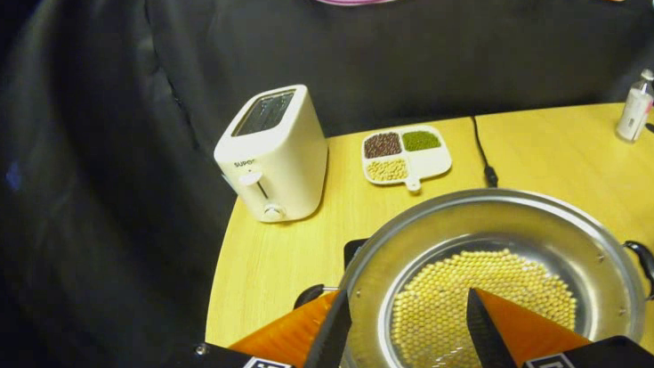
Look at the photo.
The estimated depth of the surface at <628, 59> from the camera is 307 mm.
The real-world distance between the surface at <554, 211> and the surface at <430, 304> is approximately 165 mm.
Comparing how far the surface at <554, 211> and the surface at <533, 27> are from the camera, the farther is the surface at <533, 27>.
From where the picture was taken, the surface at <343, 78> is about 512 mm away.
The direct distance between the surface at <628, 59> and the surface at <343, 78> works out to 692 mm.
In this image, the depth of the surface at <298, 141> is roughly 409 mm.
